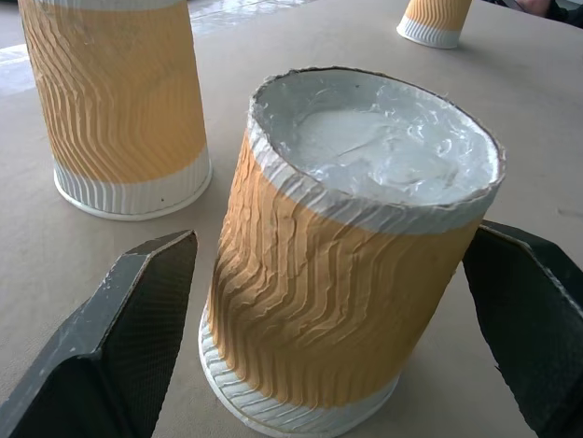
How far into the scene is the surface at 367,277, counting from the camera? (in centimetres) about 6.8 centimetres
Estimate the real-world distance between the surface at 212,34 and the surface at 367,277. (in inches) about 12.0 inches
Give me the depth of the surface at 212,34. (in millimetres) about 309 millimetres
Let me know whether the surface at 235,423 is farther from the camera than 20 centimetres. no
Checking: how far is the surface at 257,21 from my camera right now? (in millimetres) about 355 millimetres
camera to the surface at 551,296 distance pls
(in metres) about 0.064 metres
